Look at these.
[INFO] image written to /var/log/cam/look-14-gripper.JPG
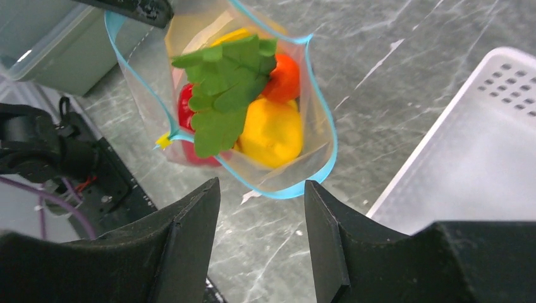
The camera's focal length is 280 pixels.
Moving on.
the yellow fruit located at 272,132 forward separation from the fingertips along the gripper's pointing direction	11 centimeters
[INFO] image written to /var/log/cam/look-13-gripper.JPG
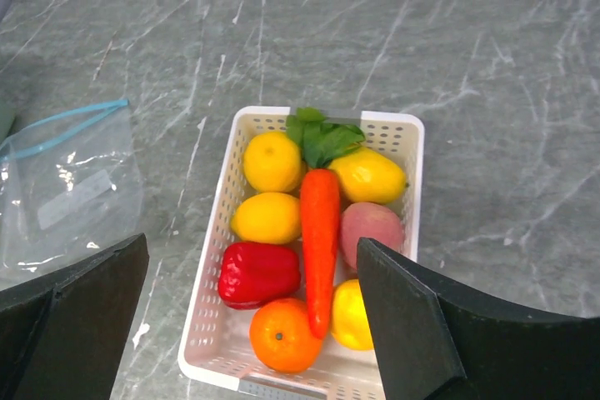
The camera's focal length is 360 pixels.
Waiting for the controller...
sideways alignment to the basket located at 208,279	6 centimeters left
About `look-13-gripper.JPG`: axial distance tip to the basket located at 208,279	10 centimeters
